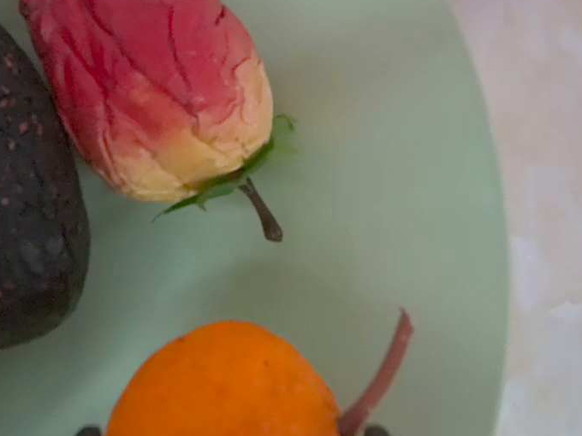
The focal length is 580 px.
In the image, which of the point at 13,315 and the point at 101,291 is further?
the point at 101,291

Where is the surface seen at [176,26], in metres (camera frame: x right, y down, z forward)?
(-0.026, -0.040, 0.121)

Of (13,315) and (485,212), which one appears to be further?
(485,212)

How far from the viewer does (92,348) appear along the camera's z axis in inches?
6.19

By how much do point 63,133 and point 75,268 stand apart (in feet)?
0.092

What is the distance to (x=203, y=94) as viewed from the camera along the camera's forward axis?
0.122 metres

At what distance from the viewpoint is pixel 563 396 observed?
0.699 feet

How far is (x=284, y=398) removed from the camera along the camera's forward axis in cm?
9.1

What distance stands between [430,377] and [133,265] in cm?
8.1

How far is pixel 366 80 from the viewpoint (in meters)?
0.139

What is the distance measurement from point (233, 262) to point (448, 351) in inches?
2.37

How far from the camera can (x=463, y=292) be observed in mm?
136

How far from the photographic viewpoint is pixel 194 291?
6.47 inches

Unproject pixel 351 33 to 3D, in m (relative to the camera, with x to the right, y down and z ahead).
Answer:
(0.015, -0.044, 0.142)

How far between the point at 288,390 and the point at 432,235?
0.062 m

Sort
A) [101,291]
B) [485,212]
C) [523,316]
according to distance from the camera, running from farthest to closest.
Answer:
[523,316] > [101,291] > [485,212]

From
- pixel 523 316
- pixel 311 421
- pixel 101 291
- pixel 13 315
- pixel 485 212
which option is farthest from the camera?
pixel 523 316

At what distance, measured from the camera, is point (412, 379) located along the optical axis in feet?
0.436

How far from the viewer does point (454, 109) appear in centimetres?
13.0

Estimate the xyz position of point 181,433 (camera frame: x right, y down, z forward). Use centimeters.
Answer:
(-1.6, 2.8, 8.4)

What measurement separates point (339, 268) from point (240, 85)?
0.164ft

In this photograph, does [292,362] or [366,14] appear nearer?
[292,362]

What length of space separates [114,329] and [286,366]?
0.267 feet
